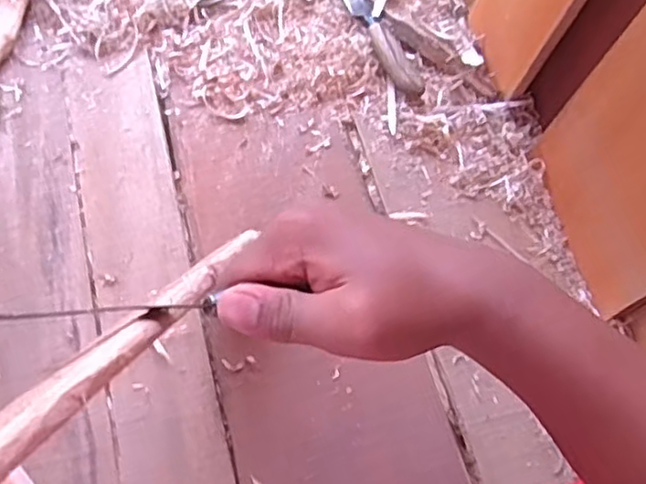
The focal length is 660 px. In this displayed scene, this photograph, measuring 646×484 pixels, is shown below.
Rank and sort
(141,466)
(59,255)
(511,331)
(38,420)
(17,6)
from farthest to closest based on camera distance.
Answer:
(17,6)
(59,255)
(141,466)
(511,331)
(38,420)

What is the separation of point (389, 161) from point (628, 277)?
228 millimetres

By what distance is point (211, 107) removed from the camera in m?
0.638

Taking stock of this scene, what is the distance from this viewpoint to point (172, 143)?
0.621 metres

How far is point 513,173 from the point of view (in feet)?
2.068

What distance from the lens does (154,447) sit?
0.509 metres

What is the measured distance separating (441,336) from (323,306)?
5.0 centimetres

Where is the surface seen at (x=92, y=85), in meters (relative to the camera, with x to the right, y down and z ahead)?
(-0.227, -0.154, 0.634)

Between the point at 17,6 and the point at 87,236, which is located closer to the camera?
the point at 87,236

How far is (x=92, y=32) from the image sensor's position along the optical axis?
0.642 m

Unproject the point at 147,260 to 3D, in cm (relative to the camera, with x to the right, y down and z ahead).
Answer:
(-15.2, 1.6, 56.6)

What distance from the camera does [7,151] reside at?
594 millimetres

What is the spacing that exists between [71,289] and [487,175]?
391 mm

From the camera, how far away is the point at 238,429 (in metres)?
0.522

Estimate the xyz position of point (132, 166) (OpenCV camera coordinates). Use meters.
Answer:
(-0.177, -0.070, 0.600)

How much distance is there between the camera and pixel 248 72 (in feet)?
2.142

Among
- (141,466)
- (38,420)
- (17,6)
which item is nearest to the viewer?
(38,420)

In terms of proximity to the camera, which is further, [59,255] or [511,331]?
[59,255]

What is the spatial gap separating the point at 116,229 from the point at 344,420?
10.08 inches

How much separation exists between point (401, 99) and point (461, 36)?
10.3 centimetres

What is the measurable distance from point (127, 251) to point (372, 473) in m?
0.275

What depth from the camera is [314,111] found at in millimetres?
649

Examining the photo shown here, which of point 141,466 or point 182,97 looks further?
point 182,97
